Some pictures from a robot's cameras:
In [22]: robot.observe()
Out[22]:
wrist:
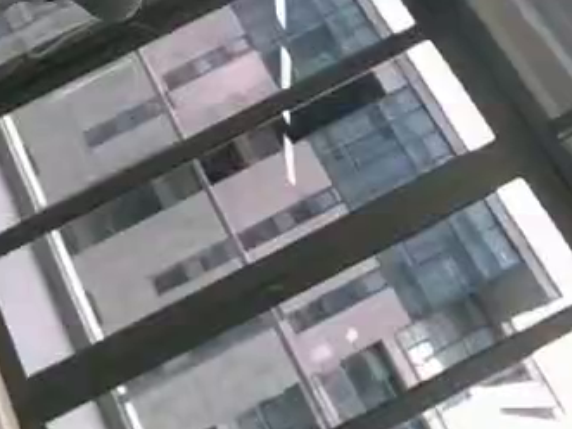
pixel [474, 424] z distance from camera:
9 feet.
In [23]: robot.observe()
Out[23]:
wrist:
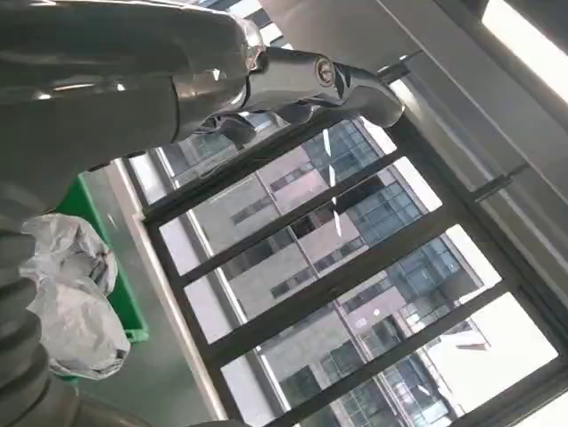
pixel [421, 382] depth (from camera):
8 feet.
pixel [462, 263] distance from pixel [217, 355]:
6 feet.
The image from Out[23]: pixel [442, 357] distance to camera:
8 feet.
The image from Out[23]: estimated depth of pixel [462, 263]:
8 feet.
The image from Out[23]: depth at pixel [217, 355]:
9 feet.
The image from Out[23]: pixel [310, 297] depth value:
9 feet.
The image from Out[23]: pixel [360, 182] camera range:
10 feet.
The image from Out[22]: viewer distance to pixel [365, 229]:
9 feet.
